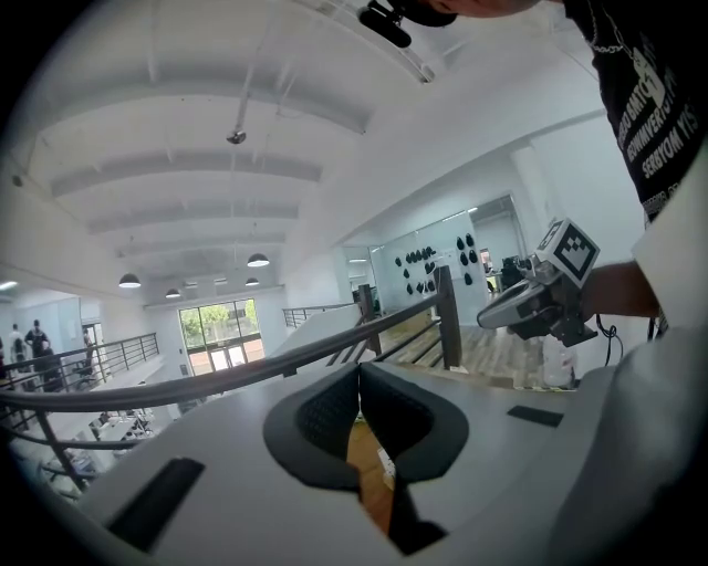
**Question:** From the viewpoint of this shot, is point (x=450, y=263) under 30 ft away? Answer yes or no.
**Answer:** Yes

**Question:** From this vantage point, how far off is point (x=221, y=164)? I need it in feet. Just the number.
**Answer:** 6.7

**Question:** What's the distance to point (x=427, y=275) from the camera position? I need it in feet. Just the number.
**Answer:** 12.4

**Question:** I need to know which of point (x=441, y=263) and point (x=308, y=156) is farther from the camera.
**Answer:** point (x=441, y=263)

**Question:** Is point (x=412, y=250) more than 9 ft from where the picture was taken? Answer yes or no.
**Answer:** Yes

**Question:** Estimate the distance from the camera to point (x=377, y=166). I need it in feet. Just the number.
**Answer:** 6.7

